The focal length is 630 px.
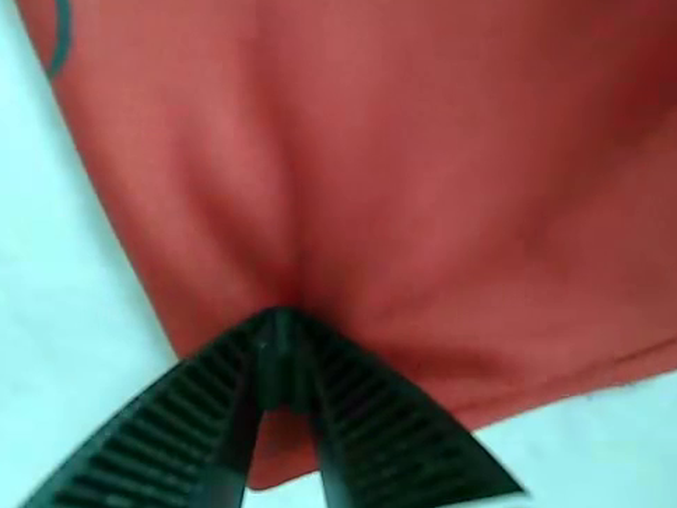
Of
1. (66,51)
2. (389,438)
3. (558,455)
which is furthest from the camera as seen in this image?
(558,455)

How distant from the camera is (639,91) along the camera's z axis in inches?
4.83

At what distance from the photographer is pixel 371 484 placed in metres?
0.087

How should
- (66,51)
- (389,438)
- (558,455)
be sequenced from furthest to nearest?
(558,455), (66,51), (389,438)

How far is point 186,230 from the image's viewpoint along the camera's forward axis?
0.404 ft

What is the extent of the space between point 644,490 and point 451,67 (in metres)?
0.103

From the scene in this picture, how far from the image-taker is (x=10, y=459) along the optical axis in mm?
139

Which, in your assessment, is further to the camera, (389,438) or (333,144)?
(333,144)

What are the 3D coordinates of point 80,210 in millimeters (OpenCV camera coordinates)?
(-52, -9, 127)

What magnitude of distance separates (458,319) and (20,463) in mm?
101

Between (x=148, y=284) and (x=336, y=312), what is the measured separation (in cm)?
3.9

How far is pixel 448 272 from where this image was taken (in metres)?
0.127

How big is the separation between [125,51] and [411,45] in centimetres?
5.4

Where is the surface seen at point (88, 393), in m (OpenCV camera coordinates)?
(-0.054, 0.030, 0.136)

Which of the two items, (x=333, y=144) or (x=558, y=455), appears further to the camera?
(x=558, y=455)

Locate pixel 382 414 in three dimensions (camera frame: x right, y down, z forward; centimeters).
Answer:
(0.7, 2.5, 10.0)

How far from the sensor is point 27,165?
125 mm

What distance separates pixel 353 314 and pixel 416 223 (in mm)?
22

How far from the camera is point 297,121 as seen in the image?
4.75 inches

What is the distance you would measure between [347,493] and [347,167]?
0.201 ft

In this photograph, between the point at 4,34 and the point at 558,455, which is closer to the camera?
the point at 4,34

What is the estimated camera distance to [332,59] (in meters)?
0.119

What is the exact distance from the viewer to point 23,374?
0.443 ft
